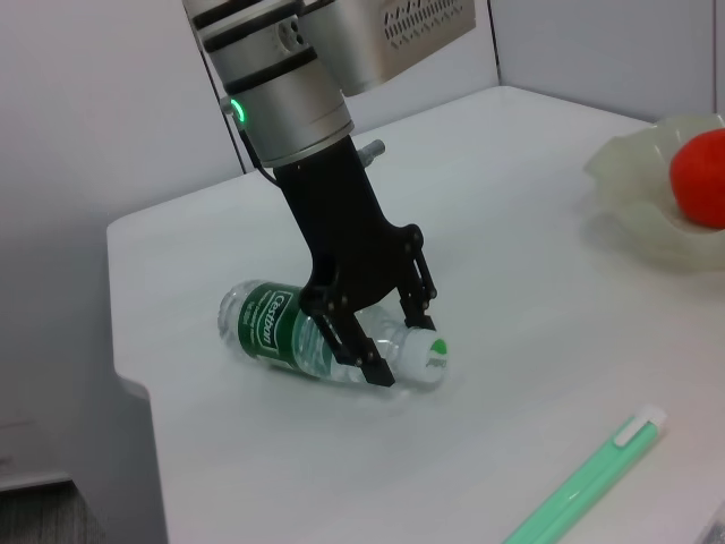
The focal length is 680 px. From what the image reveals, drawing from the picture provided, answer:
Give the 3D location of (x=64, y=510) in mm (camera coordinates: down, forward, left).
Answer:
(556, 1624, 717)

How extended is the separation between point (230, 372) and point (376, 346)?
0.464 feet

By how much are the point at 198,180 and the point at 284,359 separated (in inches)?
21.41

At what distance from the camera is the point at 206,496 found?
1.352 feet

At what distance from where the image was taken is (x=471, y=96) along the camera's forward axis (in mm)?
1010

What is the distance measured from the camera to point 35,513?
1636 mm

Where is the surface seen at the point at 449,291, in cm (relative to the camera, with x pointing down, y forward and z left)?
(1.5, 55.0, -6.4)

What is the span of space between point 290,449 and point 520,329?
0.18 metres

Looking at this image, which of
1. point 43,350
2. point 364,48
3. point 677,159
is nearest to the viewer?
point 364,48

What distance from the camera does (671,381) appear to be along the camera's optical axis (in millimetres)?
405

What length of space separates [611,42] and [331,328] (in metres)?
0.57

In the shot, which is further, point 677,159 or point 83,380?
point 83,380

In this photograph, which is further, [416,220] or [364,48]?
[416,220]

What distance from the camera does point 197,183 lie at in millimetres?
943

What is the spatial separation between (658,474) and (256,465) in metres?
0.23

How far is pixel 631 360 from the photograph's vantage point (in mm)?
428

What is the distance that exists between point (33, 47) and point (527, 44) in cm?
62.3

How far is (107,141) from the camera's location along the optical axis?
0.88m

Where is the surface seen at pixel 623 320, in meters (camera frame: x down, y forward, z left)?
(0.031, 0.465, -0.171)

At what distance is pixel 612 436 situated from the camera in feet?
1.18

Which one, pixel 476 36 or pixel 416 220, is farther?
pixel 476 36

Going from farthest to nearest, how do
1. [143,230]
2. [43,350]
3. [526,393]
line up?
[43,350]
[143,230]
[526,393]

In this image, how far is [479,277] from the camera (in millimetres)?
560
